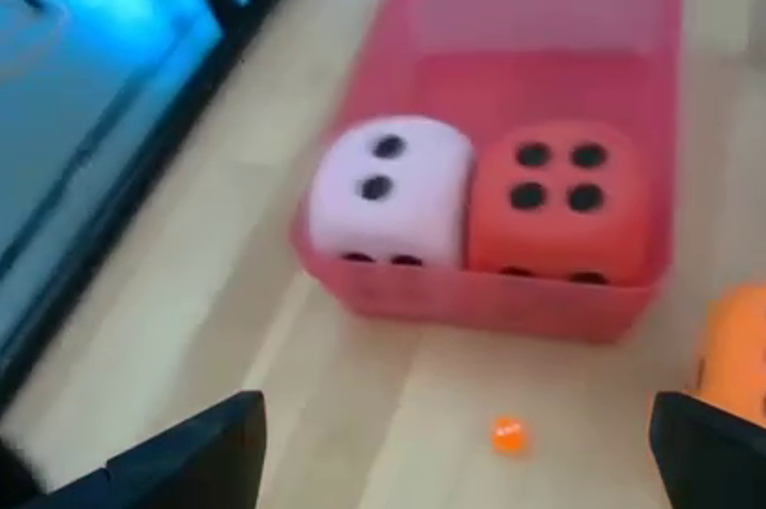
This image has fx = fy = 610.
Your fingertips get to the red die at (560, 223) if you move the hand 0.062m right, 0.001m up and 0.170m forward.
Your fingertips get to the pink die at (388, 184) if you move the hand 0.015m left, 0.013m up and 0.203m forward.
Your fingertips get to the pink-red tray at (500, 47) if you move the hand 0.065m right, 0.087m up and 0.390m forward.
